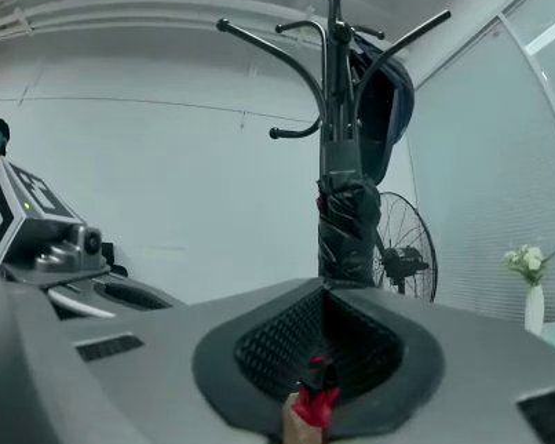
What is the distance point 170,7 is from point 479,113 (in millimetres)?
2437

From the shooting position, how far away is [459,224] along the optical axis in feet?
3.354

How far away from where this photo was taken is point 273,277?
1503 millimetres

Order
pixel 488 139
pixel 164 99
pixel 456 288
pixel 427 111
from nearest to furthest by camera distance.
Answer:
pixel 488 139
pixel 456 288
pixel 427 111
pixel 164 99

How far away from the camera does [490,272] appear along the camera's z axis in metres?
0.803

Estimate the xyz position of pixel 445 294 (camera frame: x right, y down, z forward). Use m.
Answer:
(1.099, 0.559, 1.141)

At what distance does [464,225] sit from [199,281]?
1.761m

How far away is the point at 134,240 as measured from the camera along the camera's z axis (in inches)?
54.54

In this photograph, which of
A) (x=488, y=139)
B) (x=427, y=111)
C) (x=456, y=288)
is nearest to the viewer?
(x=488, y=139)

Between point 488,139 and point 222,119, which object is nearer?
point 488,139

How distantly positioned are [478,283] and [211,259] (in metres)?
1.693

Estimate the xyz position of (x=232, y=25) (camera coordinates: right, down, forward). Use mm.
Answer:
(-91, -305, 246)

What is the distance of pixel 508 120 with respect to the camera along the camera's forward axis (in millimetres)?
586

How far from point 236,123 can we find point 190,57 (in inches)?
32.13

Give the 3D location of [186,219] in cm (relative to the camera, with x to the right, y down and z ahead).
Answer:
(-63.4, 0.0, 146.0)

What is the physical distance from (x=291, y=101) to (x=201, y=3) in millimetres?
1109

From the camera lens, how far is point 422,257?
2.509 feet

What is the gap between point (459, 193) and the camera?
100.3 cm

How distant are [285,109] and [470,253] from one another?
1.766 meters

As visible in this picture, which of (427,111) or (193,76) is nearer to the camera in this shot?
(427,111)

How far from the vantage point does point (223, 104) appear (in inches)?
61.04

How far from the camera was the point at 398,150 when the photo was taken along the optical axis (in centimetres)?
156.8

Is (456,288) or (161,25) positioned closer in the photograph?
(456,288)
